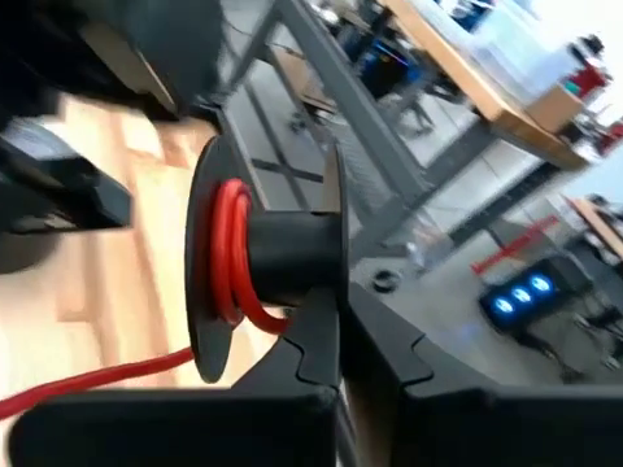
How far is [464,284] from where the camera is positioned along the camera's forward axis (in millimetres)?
2578

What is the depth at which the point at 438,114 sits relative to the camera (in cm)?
378.3

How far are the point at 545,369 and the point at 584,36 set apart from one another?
2.10 meters

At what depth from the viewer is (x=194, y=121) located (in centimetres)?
60.2

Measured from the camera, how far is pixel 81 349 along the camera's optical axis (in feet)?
1.04

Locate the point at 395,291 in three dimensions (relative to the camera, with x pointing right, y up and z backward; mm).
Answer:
(405, -281, -2069)

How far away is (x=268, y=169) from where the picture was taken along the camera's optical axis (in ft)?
6.89

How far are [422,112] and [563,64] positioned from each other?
113.10 inches

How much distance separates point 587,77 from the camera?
134.3cm

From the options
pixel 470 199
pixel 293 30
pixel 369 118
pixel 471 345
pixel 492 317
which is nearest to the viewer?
pixel 369 118

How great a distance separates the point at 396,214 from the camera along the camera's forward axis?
4.310 ft

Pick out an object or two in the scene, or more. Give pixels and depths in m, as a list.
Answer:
- black spool [266,253]: 0.118 m

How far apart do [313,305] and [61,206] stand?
0.385 feet

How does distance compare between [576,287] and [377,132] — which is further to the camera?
[576,287]

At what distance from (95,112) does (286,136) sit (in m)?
1.99

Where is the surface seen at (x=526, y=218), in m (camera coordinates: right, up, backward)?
(1.972, 0.139, -3.933)

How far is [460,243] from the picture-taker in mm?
1785

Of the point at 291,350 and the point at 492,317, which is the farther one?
the point at 492,317
